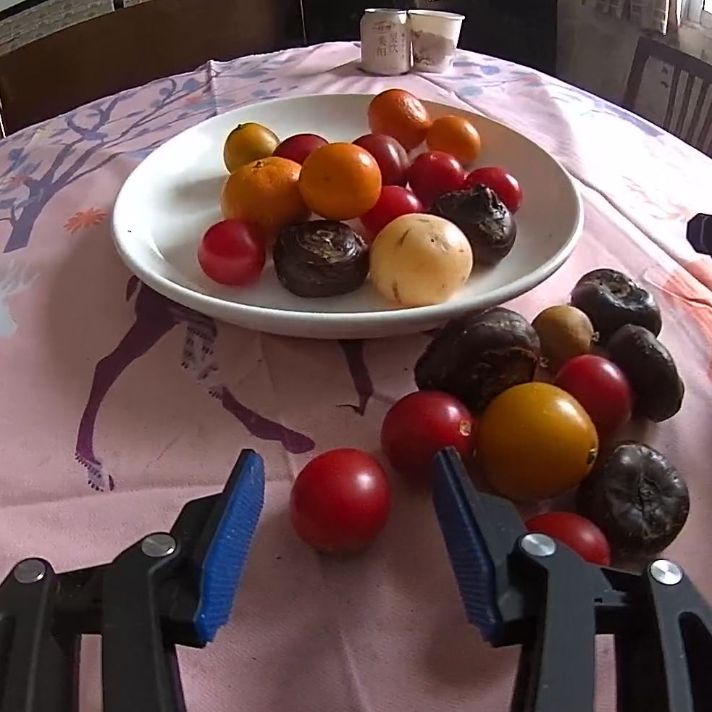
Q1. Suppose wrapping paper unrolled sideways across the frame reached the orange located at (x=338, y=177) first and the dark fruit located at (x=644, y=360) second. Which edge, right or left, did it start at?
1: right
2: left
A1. 2: left

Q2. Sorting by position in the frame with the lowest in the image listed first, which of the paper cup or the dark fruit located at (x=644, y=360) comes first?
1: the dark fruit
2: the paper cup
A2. 1: the dark fruit

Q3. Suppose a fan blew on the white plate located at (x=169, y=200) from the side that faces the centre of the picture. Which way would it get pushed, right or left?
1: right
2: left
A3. 2: left

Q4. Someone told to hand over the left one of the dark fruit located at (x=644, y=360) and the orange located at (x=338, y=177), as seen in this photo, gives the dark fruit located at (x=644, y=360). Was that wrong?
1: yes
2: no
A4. 1: yes

